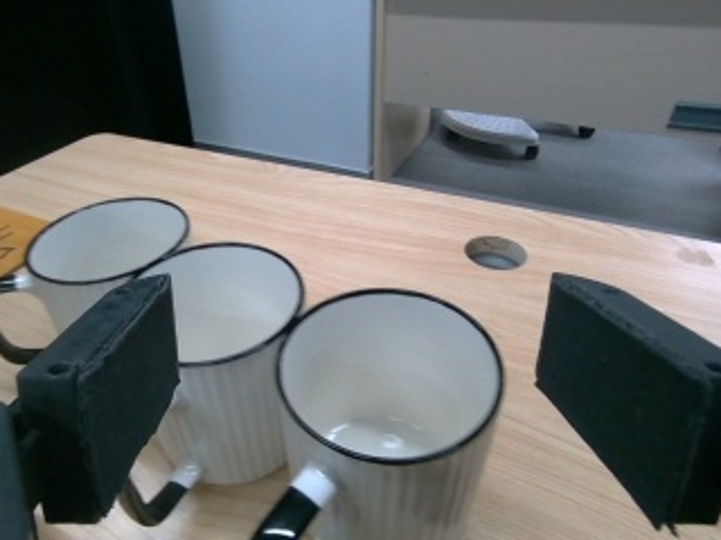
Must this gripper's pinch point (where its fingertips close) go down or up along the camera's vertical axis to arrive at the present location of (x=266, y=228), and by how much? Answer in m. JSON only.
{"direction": "up", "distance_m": 0.045}

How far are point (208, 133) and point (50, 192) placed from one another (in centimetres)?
146.3

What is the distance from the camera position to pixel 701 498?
71 mm

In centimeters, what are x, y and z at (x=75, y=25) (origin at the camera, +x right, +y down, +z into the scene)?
(-81.3, -69.9, 131.8)

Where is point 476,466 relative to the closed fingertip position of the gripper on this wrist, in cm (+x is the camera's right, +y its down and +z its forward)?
(4.3, 6.4, 6.7)

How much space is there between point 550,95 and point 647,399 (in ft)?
4.824

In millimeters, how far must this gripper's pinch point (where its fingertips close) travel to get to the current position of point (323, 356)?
117

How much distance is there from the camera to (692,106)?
1.266m

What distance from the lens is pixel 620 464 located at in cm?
8.0

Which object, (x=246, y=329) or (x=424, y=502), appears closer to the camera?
(x=424, y=502)

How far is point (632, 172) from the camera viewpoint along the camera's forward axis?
6.061ft

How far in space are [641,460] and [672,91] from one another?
1.461m

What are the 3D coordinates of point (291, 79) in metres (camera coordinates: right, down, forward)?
(-0.232, -0.635, 1.615)

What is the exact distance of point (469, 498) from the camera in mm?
199

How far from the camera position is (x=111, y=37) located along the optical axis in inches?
54.30

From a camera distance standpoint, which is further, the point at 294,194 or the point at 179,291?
the point at 294,194

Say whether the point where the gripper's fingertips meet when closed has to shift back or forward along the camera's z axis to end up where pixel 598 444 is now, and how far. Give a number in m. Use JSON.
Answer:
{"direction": "back", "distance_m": 0.027}

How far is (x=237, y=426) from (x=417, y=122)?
190.4cm

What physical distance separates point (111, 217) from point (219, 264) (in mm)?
95

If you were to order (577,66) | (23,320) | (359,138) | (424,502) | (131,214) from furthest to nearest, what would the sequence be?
(359,138) > (577,66) > (23,320) > (131,214) > (424,502)

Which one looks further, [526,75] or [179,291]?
[526,75]

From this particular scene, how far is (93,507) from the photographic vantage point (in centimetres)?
6.4

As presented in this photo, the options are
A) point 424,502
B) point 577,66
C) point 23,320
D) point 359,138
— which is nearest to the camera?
point 424,502

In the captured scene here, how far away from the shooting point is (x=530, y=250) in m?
0.421

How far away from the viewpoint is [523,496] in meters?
0.249

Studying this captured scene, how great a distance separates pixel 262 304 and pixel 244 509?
0.102 metres

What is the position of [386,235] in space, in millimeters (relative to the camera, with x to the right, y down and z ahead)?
(22, -31, 438)
